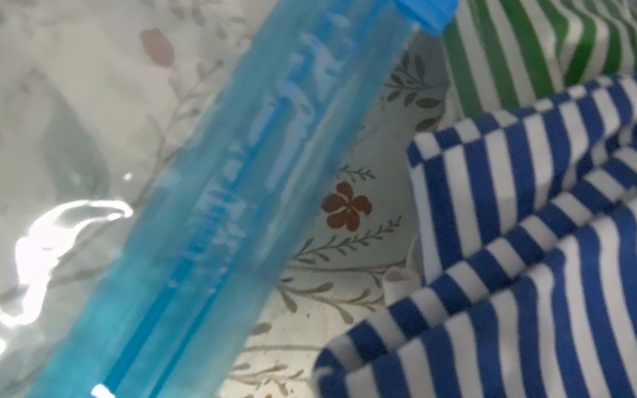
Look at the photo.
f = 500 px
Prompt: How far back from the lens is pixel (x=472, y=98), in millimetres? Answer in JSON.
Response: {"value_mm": 118}

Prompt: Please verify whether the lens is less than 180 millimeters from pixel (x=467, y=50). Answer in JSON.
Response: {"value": true}

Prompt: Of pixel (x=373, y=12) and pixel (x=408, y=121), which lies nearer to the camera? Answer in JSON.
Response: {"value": "pixel (x=373, y=12)"}

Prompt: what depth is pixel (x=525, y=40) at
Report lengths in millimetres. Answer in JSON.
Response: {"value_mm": 121}

